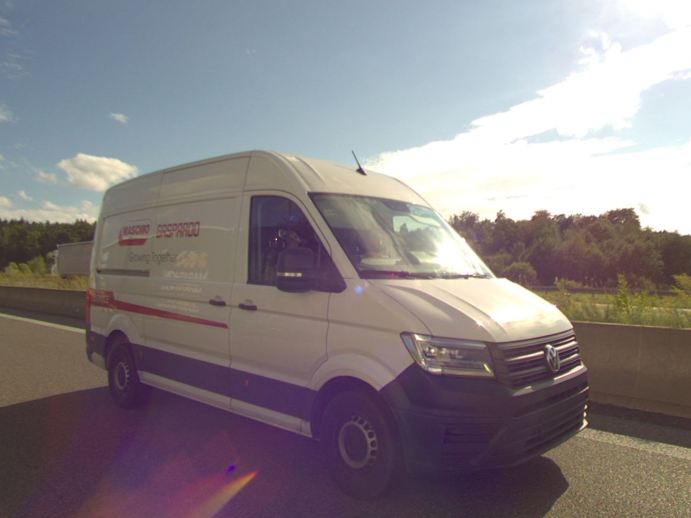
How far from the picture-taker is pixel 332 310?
4014 millimetres

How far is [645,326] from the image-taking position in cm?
556

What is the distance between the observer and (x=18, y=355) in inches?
407

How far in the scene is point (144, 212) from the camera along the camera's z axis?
19.3ft

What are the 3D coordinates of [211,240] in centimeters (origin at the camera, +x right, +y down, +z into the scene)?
(-113, -15, 467)

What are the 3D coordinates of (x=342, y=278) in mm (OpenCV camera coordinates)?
(-21, 162, 4572)

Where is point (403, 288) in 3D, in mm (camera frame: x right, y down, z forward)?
(519, 255, 4756)

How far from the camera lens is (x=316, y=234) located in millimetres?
6478

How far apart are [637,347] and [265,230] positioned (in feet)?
13.7

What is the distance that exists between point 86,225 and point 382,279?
13.8 ft

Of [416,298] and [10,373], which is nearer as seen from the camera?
[416,298]

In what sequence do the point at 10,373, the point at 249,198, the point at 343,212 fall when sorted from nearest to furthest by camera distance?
the point at 249,198
the point at 343,212
the point at 10,373

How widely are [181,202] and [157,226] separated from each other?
0.48 m

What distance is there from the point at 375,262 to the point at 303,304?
6.16ft

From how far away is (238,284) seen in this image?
4515 millimetres

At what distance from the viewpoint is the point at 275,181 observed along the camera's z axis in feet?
18.7

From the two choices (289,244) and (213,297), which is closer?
(213,297)

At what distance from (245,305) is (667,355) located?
14.2 feet

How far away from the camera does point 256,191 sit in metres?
5.32

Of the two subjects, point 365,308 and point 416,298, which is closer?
point 365,308

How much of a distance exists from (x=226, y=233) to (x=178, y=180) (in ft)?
3.50

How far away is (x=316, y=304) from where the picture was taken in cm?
410

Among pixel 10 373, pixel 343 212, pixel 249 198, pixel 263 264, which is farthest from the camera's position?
pixel 10 373
